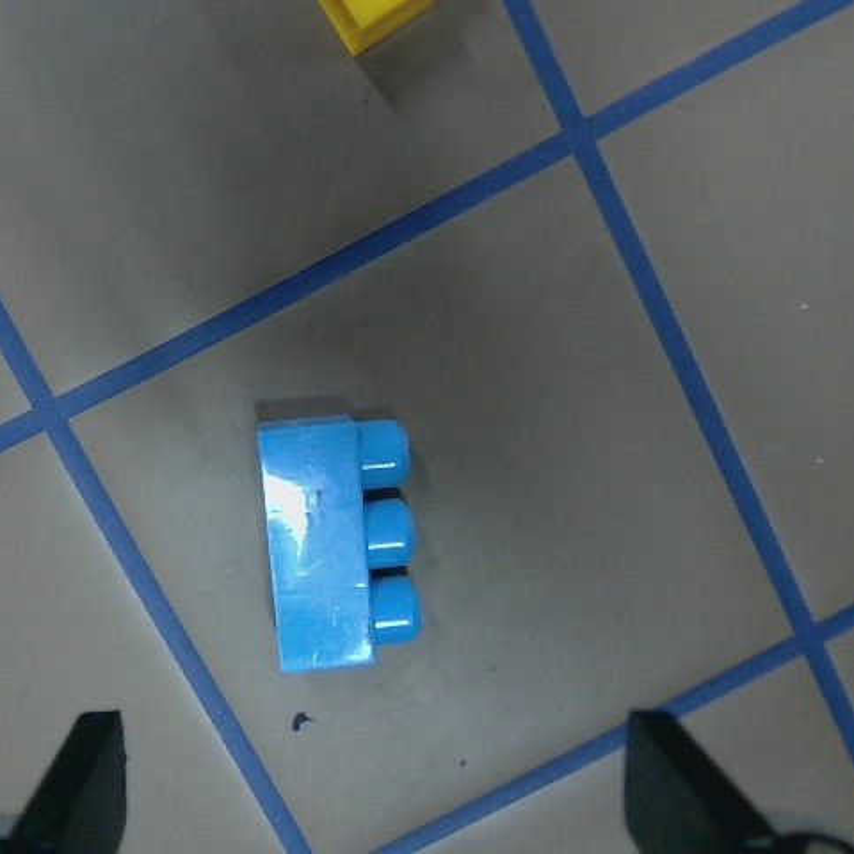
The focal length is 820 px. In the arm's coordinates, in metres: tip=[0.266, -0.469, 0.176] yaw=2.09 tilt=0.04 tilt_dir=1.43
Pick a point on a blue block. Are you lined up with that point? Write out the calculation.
Blue block: pixel (330, 534)
Where the gripper would land: (337, 530)
Offset right in the picture ≈ -0.003 m
Offset up in the picture ≈ -0.002 m
Picture right, in the arm's axes = (cos(yaw), sin(yaw)) = (cos(2.09), sin(2.09)) = (-0.496, 0.868)
Picture up, in the arm's axes = (-sin(yaw), cos(yaw)) = (-0.868, -0.496)
Move = offset right · picture right + offset up · picture up = -0.003 · (-0.496, 0.868) + (-0.002) · (-0.868, -0.496) = (0.003, -0.002) m
Target = tip + move = (0.266, -0.469) + (0.003, -0.002) = (0.269, -0.471) m
Distance to move = √(0.003² + (-0.002)²) = 0.004 m
Lined up (within 0.02 m)? 0.004 < 0.02, so yes
